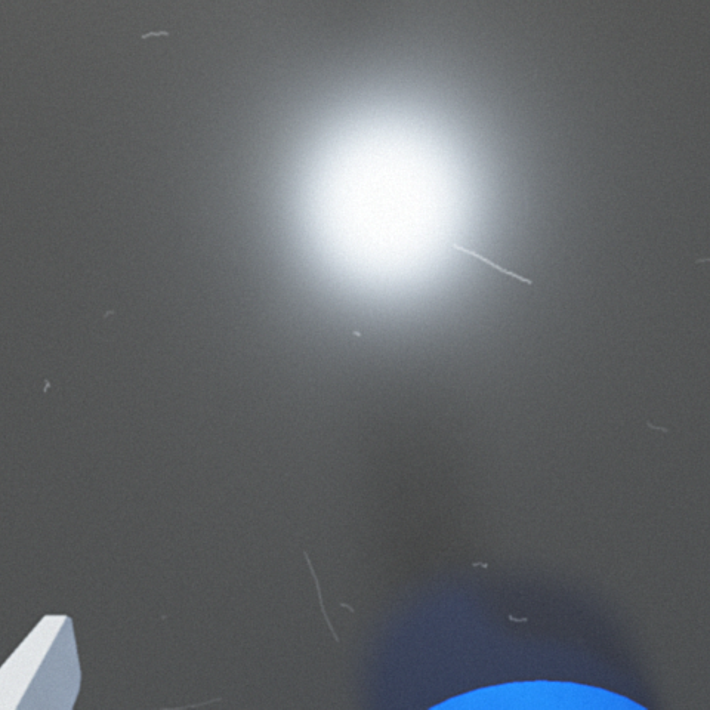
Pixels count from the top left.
1. Tell me the end-effector-frame translation to the spot at [616, 19]. No need to be exact.
Right by 4 cm, up by 9 cm and forward by 8 cm.
